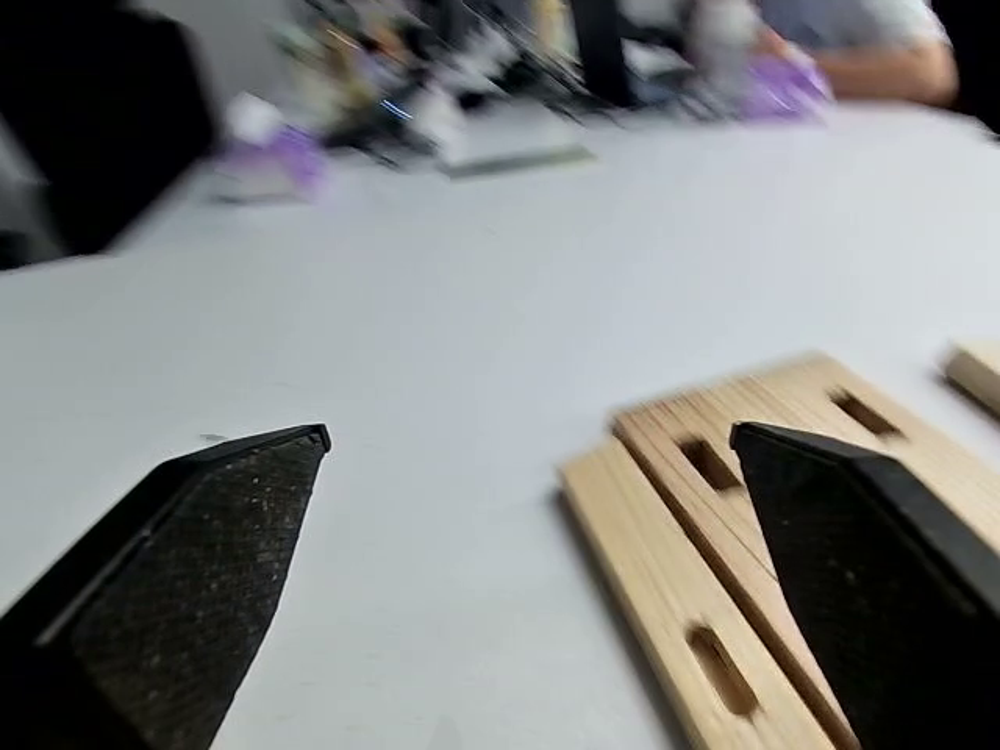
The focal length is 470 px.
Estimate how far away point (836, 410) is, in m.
0.254
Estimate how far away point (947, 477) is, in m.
0.213
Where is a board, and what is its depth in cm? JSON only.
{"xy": [696, 667], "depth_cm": 16.3}
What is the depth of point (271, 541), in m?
0.080
